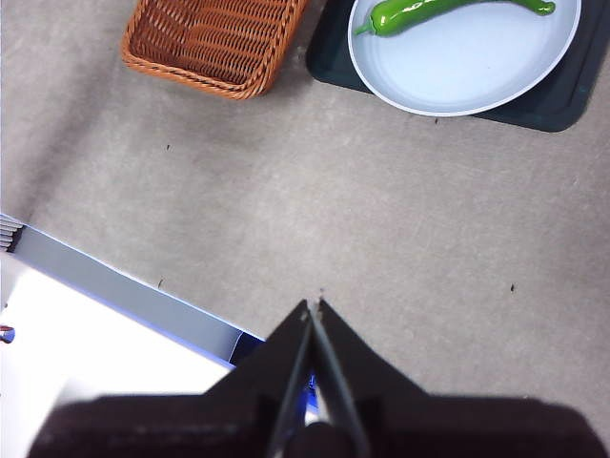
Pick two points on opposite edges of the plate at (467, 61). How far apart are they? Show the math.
True span ≈ 17.9 cm
Opposite edges: (351, 58), (560, 58)
Span in the image = 560 - 351 = 209 px
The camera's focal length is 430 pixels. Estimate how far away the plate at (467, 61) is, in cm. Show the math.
Depth = focal length × true span / span in the image = 430 × 17.9 / 209 = 36.8 cm
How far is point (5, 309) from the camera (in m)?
0.534
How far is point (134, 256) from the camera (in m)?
0.485
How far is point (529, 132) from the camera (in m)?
0.380
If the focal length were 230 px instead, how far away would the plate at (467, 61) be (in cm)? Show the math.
Depth = focal length × true span / span in the image = 230 × 17.9 / 209 = 19.7 cm
